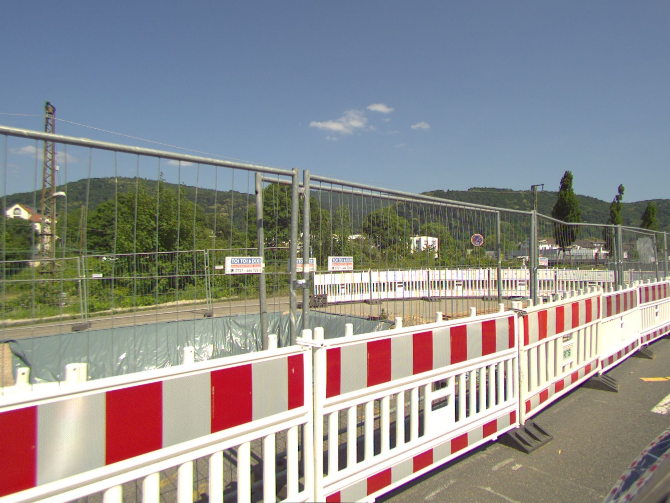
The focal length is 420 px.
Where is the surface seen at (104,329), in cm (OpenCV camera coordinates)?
(-622, 203, 1104)

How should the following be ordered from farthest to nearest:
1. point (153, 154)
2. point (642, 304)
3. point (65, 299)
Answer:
point (65, 299) → point (642, 304) → point (153, 154)

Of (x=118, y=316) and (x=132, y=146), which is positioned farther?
(x=118, y=316)

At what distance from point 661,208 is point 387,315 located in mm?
32688

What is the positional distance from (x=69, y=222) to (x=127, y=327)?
10644 mm

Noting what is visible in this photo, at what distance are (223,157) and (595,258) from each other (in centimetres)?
2349

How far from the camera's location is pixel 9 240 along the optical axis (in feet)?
243

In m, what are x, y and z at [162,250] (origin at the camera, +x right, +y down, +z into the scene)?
(-7.45, -0.04, 17.65)

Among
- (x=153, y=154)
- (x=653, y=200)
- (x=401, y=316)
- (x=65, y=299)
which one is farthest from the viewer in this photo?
(x=653, y=200)

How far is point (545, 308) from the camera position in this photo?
1181cm

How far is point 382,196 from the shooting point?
3143mm

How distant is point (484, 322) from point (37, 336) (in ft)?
36.4

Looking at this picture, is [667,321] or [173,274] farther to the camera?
[667,321]

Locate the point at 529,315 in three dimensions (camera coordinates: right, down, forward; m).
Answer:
(4.84, 1.54, 10.56)

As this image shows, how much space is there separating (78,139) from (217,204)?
2.32 ft

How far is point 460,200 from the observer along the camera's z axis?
12.6ft

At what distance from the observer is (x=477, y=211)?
163 inches

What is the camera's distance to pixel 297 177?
2646 mm

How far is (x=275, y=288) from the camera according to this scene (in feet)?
58.5

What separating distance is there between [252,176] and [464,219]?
246cm

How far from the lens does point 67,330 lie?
11.4 meters

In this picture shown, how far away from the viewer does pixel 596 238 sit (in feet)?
20.8

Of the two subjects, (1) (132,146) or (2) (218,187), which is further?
(2) (218,187)
